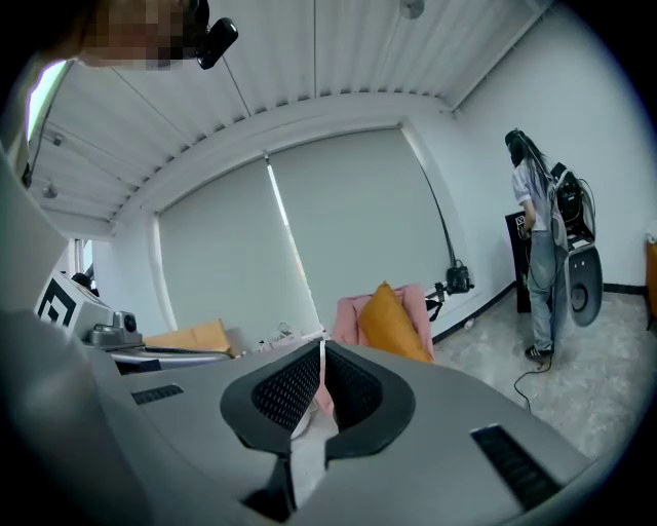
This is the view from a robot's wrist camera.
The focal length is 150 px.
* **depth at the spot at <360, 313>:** 1.01 m
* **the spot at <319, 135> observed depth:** 1.45 m
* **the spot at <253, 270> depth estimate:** 1.48 m
